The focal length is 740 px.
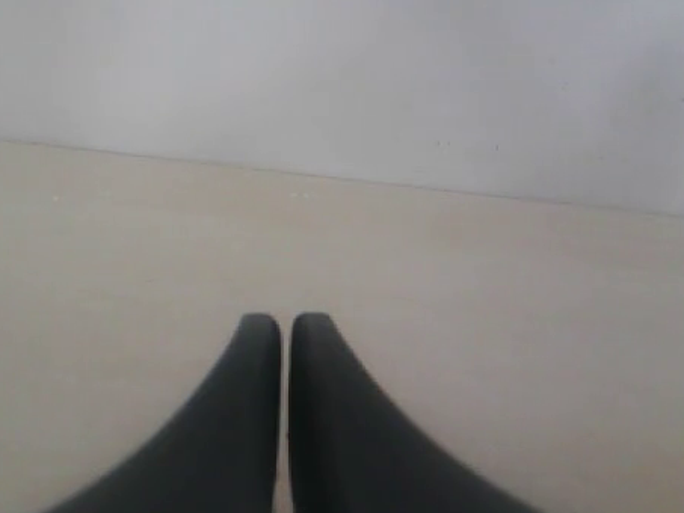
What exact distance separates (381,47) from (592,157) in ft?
0.712

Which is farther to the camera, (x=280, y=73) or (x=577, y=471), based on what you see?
(x=280, y=73)

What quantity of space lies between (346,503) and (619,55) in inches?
25.16

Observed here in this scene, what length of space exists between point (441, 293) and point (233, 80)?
0.276 metres

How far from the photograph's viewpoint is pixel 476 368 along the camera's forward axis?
474mm

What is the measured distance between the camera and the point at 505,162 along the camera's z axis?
69.2 cm

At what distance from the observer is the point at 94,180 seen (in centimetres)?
64.5

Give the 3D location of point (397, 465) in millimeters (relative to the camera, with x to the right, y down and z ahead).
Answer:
(5, 20, 75)

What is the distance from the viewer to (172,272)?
0.528 m

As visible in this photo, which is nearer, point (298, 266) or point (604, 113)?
point (298, 266)

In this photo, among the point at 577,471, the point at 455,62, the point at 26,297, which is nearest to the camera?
the point at 577,471

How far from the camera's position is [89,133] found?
695mm

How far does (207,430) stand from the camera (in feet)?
0.268

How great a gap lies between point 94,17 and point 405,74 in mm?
280

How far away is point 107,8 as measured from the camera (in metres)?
0.629

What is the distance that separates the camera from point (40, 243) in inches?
21.36

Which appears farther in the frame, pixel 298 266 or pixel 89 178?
pixel 89 178

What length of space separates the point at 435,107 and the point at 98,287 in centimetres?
33.7

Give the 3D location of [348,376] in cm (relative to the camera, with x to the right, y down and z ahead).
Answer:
(0.1, 1.5, 9.8)

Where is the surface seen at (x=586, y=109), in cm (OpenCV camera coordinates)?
(21.2, -12.9, 66.0)

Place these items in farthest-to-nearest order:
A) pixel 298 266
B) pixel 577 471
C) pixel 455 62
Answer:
pixel 455 62 → pixel 298 266 → pixel 577 471

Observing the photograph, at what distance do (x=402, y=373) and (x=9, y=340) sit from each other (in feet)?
0.783

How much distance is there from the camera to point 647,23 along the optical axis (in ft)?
2.013
